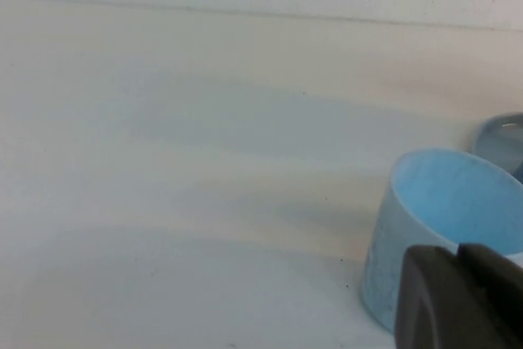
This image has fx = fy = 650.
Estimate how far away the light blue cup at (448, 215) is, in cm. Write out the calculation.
Physical size ≈ 9.0 cm
Opposite edges: (365, 261), (516, 179)
Size in the image = sqrt((516 - 365)^2 + (261 - 179)^2) = 172 px
Distance from the camera = focal length * physical size / size in the image = 650 * 9.0 / 172 = 34.0 cm
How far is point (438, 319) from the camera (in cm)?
8.9
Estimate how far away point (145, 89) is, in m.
0.50
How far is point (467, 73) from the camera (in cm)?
61.0
